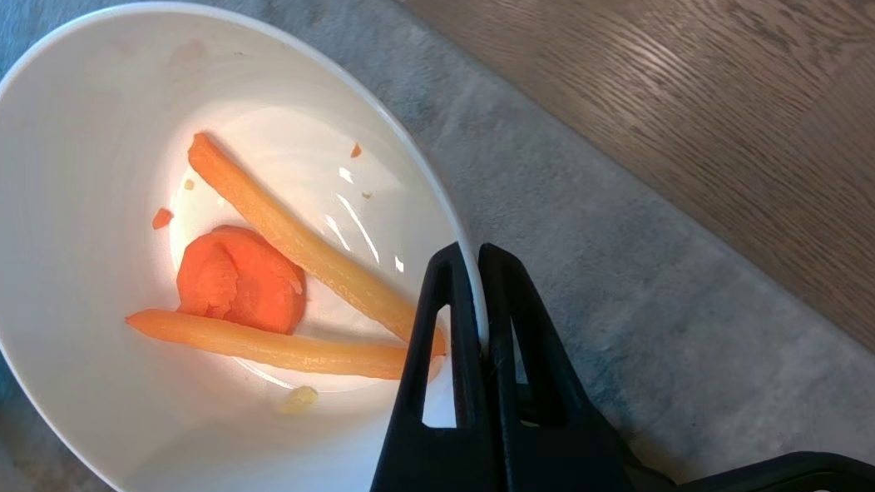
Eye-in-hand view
Query: the scraps how wide
No need to be exact.
Result: 3cm
Query: depth of the dish
No need to be exact.
Result: 14cm
Query: Along its longest axis, how long is the scraps? No need to be exact.
Result: 4cm
Query: What is the Euclidean distance between the scraps and the dish? No need to be exact.
Result: 4cm
